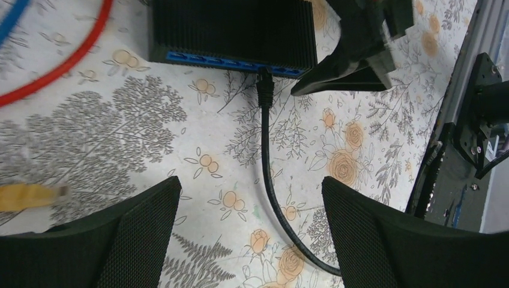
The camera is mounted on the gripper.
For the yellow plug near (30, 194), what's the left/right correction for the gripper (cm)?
12.3cm left to line up with the yellow plug near (30, 194).

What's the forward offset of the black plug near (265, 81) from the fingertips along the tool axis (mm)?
About 96mm.

